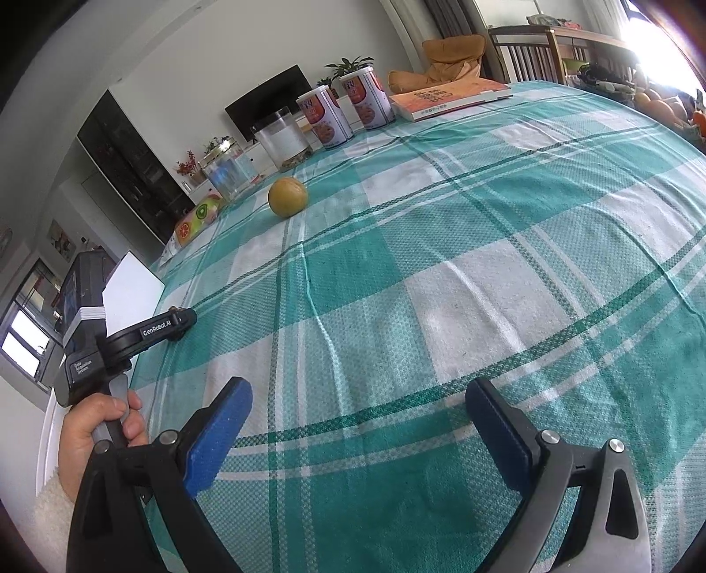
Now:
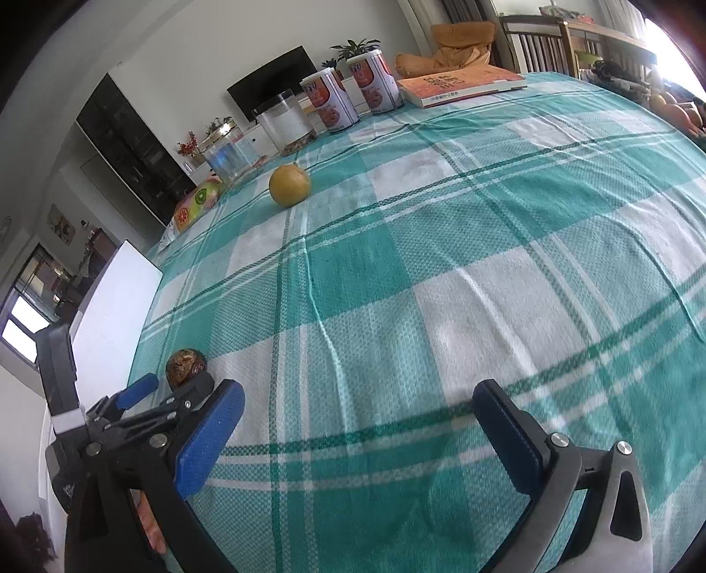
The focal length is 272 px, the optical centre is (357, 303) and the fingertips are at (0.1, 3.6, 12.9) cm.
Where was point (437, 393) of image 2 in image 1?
[429, 372]
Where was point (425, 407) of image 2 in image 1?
[418, 386]
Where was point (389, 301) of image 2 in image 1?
[382, 294]
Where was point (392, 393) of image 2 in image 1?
[386, 376]
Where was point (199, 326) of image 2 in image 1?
[201, 330]
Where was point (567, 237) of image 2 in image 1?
[549, 227]
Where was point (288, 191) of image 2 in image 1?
[286, 203]
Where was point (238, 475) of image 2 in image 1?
[237, 467]
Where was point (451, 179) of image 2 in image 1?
[438, 184]
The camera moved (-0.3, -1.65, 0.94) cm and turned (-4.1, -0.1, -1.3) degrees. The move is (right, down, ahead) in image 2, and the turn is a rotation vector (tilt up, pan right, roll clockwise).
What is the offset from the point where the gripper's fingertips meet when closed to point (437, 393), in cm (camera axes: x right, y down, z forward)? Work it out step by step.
Same point in image 1: (429, 372)
Lens distortion: small
With the camera's turn undone = (429, 372) rotated by (4.1, 0.1, 1.3) degrees = (427, 353)
Parallax in y = 353 - 393 = -40 px
Pixels from centre = 353 - 303 = 50 px
Depth = (focal length · move down - pixels from centre · move ahead) / parallax = (272 · (-1.65) - 50 · 0.94) / (-40) = (-448.8 - 47) / (-40) = -495.8 / (-40) = 12.4 cm
Right of the camera ≈ 3.9 cm
Down from the camera ≈ 4.4 cm
From the fingertips = (right, down, depth) - fingertips = (3.9, 4.4, 12.4) - (0.1, 3.6, 12.9) = (3.8, 0.8, -0.5) cm
Between the fingers? maybe
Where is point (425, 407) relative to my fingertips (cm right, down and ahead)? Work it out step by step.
Same point in image 1: (418, 386)
Lens distortion: too large to triangulate
Depth by eye ≈ 11.7 cm
Right of the camera ≈ 3.2 cm
Down from the camera ≈ 4.8 cm
From the fingertips = (right, down, depth) - fingertips = (3.2, 4.8, 11.7) - (0.1, 3.6, 12.9) = (3.1, 1.2, -1.2) cm
Between the fingers? maybe
